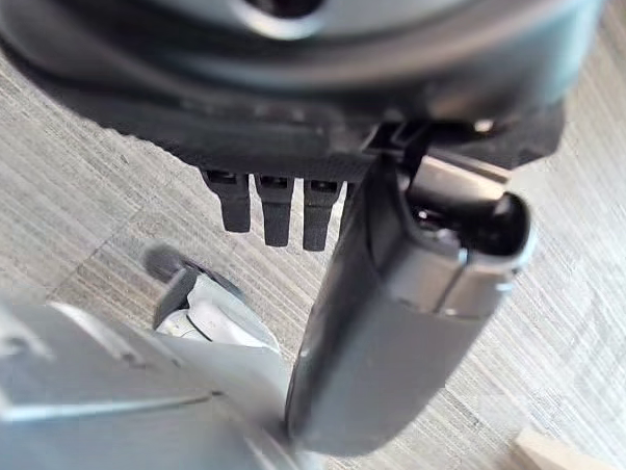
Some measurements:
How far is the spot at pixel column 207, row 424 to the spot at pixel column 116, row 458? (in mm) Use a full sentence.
The spot at pixel column 207, row 424 and the spot at pixel column 116, row 458 sit about 43 millimeters from each other.
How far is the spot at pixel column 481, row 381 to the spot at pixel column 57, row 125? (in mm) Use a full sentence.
The spot at pixel column 481, row 381 and the spot at pixel column 57, row 125 sit about 1077 millimeters from each other.
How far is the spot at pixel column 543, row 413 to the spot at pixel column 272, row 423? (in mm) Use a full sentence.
The spot at pixel column 543, row 413 and the spot at pixel column 272, row 423 sit about 1096 millimeters from each other.
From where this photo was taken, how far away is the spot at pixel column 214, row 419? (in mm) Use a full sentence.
The distance between the lens and the spot at pixel column 214, row 419 is 127 millimeters.
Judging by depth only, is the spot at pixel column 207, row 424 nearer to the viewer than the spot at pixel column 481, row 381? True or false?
true
